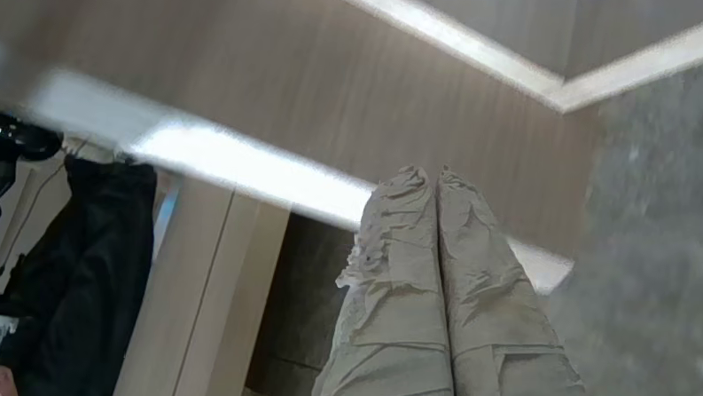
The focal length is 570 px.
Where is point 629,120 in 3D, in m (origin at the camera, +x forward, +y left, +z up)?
(0.377, -0.189, 0.052)

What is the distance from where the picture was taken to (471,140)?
0.860 feet

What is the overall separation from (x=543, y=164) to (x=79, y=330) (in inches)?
65.81

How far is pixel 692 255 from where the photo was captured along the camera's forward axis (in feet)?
0.988

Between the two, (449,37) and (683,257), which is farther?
(683,257)

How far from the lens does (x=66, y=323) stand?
1.647m

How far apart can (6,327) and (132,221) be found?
0.440 m

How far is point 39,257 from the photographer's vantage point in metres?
1.707

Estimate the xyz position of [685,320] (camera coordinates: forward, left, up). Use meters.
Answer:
(0.292, -0.180, -0.066)

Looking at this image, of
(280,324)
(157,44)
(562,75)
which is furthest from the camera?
(280,324)

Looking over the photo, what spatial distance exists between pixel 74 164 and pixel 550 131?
1840mm

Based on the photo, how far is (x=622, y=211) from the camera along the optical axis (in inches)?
14.03

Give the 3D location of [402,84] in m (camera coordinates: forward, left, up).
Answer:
(0.254, -0.023, 0.050)

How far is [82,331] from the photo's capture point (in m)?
1.650

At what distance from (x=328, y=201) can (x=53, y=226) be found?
1.757 meters

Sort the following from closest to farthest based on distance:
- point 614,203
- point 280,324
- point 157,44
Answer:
point 157,44, point 614,203, point 280,324

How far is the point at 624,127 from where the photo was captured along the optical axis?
0.380 m

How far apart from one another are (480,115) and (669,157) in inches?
6.02

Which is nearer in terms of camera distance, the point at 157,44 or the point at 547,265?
the point at 157,44

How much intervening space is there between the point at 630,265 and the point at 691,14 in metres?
0.174

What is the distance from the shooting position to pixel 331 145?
0.237m

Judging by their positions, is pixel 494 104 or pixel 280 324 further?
pixel 280 324

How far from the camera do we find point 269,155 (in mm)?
227
